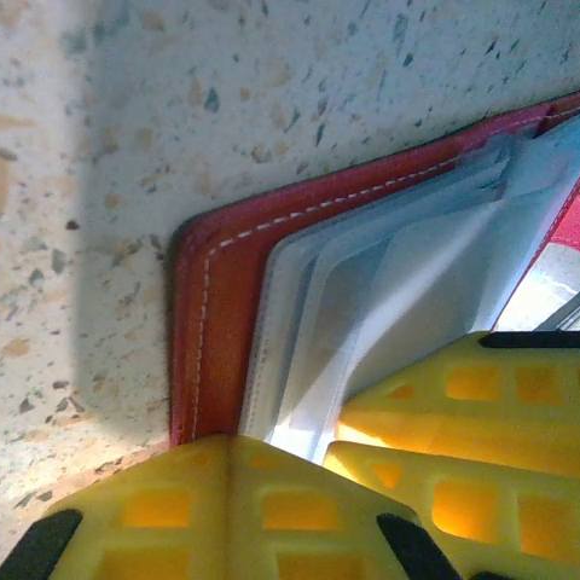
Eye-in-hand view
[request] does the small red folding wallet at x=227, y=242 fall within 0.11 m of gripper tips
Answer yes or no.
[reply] yes
